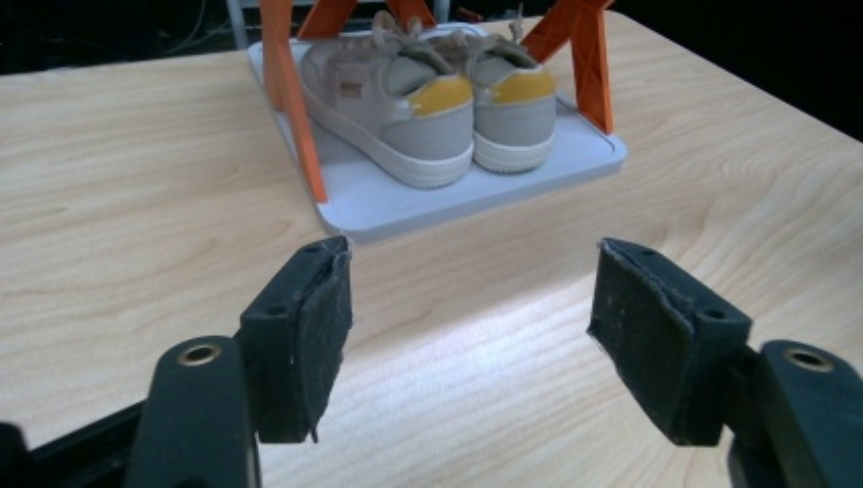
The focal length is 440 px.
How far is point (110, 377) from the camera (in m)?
0.198
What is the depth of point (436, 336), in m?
0.229
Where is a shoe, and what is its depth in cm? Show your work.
Position in the image: (387, 94)
Edge pixels: (360, 148), (431, 49)
Apparent size = sqrt((431 - 360)^2 + (148 - 49)^2) = 122 px
Real size ≈ 8.0 cm
Depth = focal length * real size / apparent size = 440 * 8.0 / 122 = 28.9 cm
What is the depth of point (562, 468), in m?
0.191
